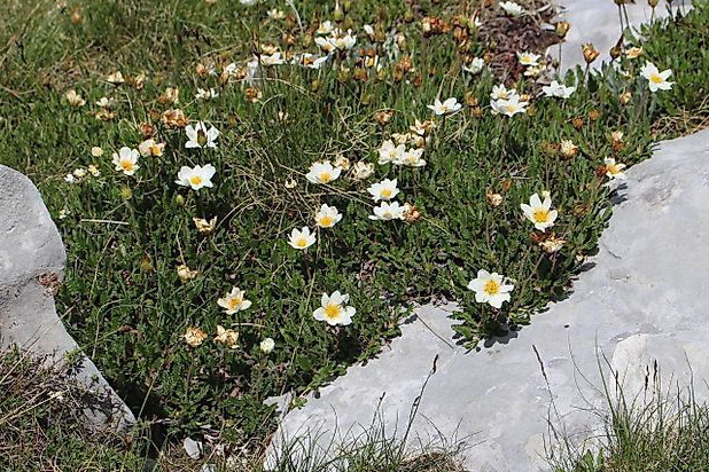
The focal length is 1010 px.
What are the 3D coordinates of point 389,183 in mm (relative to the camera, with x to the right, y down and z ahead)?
(151, -226, 4370)

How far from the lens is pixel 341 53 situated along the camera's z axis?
503 cm

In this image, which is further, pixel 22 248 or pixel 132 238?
pixel 132 238

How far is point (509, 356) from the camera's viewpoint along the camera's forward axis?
13.0ft

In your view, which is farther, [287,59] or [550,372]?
[287,59]

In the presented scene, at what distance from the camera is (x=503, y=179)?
4.52m

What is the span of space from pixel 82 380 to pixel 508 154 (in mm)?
2224

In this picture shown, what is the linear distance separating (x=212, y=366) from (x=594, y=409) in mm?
1528

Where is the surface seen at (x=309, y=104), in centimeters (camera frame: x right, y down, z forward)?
(-21, -62, 474)

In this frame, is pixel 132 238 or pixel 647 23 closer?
pixel 132 238

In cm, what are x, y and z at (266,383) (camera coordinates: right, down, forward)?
(-36, 60, 415)

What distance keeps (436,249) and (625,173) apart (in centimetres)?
97

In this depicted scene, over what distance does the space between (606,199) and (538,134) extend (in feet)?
1.55

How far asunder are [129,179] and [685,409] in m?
2.59

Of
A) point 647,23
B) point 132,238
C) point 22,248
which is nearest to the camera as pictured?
point 22,248

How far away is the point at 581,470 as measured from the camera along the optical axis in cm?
335

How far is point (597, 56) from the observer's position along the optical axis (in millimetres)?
5036

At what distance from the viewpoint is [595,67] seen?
5.33 meters

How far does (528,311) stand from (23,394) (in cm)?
195

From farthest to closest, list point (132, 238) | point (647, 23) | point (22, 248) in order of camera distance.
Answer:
point (647, 23) > point (132, 238) > point (22, 248)

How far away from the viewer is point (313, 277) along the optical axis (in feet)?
14.0

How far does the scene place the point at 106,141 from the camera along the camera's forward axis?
509cm

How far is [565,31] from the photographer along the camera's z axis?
15.9 feet
